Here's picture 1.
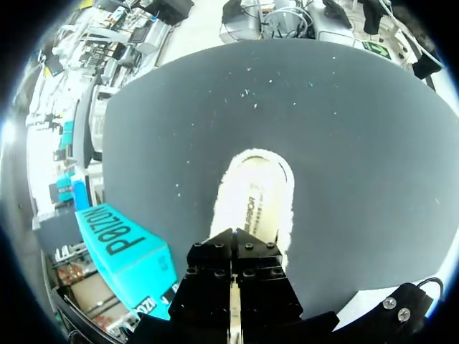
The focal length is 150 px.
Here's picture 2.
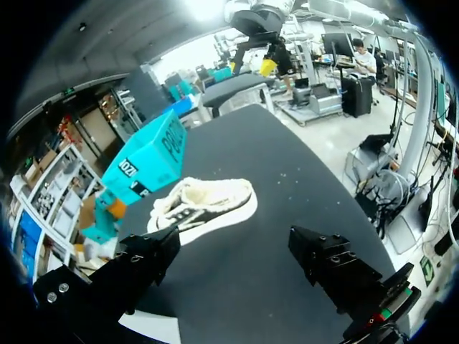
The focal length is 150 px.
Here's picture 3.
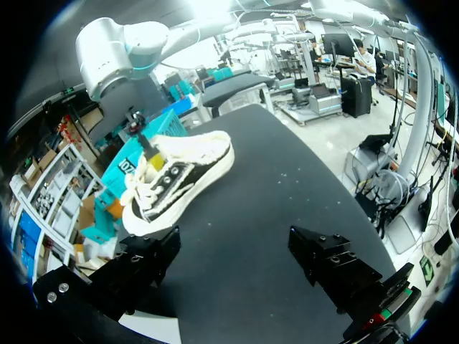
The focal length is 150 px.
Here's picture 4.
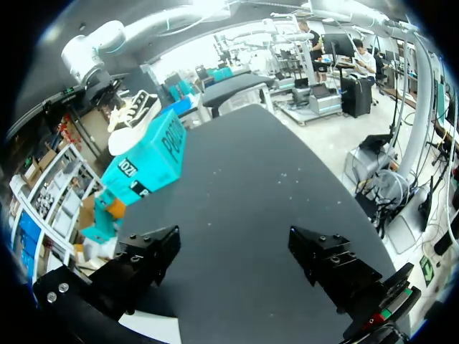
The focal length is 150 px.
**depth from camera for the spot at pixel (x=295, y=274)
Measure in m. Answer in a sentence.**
In this image, the depth of the spot at pixel (x=295, y=274) is roughly 0.185 meters.

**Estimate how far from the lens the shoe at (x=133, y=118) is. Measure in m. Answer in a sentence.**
The shoe at (x=133, y=118) lies at roughly 0.304 meters from the camera.

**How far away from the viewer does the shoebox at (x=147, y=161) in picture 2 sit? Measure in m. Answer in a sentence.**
The shoebox at (x=147, y=161) in picture 2 lies at roughly 0.408 meters from the camera.

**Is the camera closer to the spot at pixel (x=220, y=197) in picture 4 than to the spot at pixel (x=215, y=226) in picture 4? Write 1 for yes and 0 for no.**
0

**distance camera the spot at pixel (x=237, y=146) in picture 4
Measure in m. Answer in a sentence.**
Relative to the camera, the spot at pixel (x=237, y=146) in picture 4 sits at a depth of 0.492 meters.

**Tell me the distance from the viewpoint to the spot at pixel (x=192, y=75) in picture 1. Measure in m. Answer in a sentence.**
As far as I can tell, the spot at pixel (x=192, y=75) in picture 1 is 0.210 meters from the camera.

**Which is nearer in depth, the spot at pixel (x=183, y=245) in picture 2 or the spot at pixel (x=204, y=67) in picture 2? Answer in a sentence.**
Between the spot at pixel (x=183, y=245) in picture 2 and the spot at pixel (x=204, y=67) in picture 2, the one more in the foreground is the spot at pixel (x=183, y=245) in picture 2.

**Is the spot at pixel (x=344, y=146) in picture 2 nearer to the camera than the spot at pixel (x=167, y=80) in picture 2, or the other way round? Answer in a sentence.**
Depth-wise, of the spot at pixel (x=167, y=80) in picture 2 and the spot at pixel (x=344, y=146) in picture 2, the nearer is the spot at pixel (x=344, y=146) in picture 2.

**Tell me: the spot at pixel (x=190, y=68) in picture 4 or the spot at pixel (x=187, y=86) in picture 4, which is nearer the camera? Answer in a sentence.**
Between the spot at pixel (x=187, y=86) in picture 4 and the spot at pixel (x=190, y=68) in picture 4, the nearer to the camera turns out to be the spot at pixel (x=187, y=86) in picture 4.

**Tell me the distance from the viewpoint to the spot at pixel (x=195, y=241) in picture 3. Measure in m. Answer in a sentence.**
The spot at pixel (x=195, y=241) in picture 3 appears at a camera distance of 0.293 meters.

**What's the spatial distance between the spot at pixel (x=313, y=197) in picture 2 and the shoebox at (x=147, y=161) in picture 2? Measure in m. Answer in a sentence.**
Taking depth into account, the spot at pixel (x=313, y=197) in picture 2 and the shoebox at (x=147, y=161) in picture 2 are 0.452 meters apart.

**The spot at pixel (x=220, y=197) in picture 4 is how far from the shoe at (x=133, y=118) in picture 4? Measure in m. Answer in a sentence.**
The estimated distance from the spot at pixel (x=220, y=197) in picture 4 to the shoe at (x=133, y=118) in picture 4 is 0.302 meters.

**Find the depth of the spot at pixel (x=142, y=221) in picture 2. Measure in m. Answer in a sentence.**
As far as I can tell, the spot at pixel (x=142, y=221) in picture 2 is 0.396 meters from the camera.

